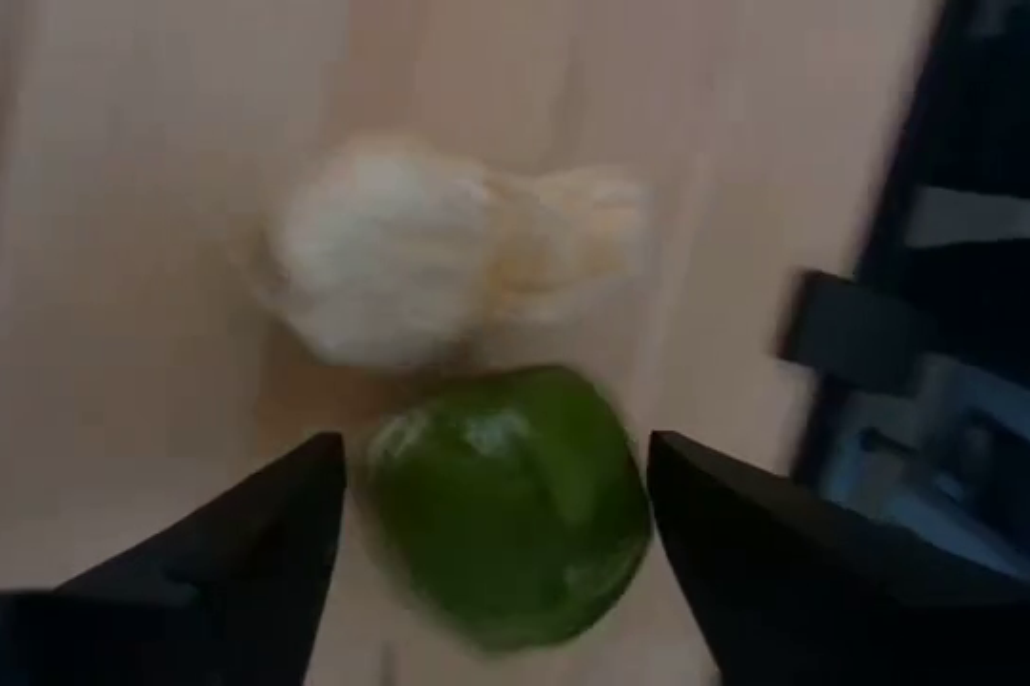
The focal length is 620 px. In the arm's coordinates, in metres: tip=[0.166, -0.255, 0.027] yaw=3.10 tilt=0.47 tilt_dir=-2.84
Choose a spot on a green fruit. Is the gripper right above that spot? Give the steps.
Green fruit: at (508, 496)
Where the gripper would land: (501, 456)
Error right in the image ~ -0.008 m
Error up in the image ~ 0.000 m
Image right, in the arm's axes = (cos(yaw), sin(yaw)) = (cos(3.10), sin(3.10)) = (-0.999, 0.042)
Image up, in the arm's axes = (-sin(yaw), cos(yaw)) = (-0.042, -0.999)
Move = error right * image right + error up * image up = -0.008 * (-0.999, 0.042) + 0.000 * (-0.042, -0.999) = (0.008, 0.000) m
Goal = tip + move = (0.166, -0.255) + (0.008, 0.000) = (0.174, -0.255) m
Length of the move = sqrt(0.008**2 + 0.000**2) = 0.008 m
Lined up (within 0.02 m)? 0.008 < 0.02, so yes
